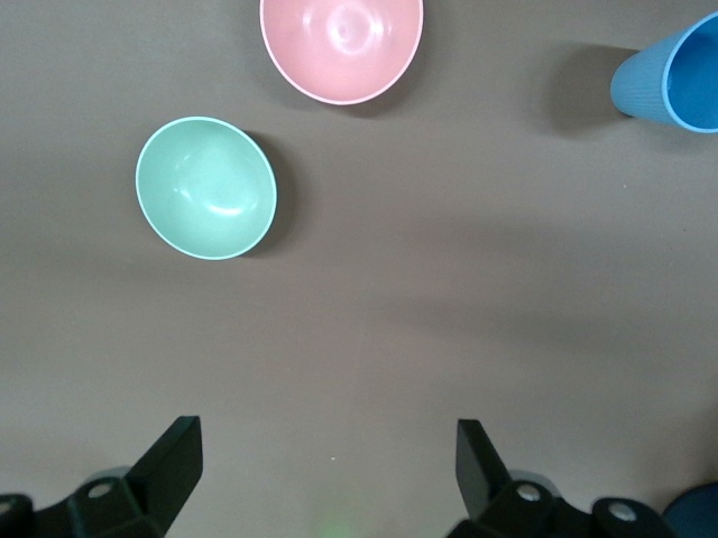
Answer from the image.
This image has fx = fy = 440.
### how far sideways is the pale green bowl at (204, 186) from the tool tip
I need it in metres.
left by 0.150 metres

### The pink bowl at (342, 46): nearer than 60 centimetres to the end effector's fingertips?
yes

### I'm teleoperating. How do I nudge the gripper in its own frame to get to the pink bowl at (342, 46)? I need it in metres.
left by 0.005 metres, up by 0.240 metres, forward by 0.270 metres

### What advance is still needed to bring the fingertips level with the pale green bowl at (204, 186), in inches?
about 12.0 inches

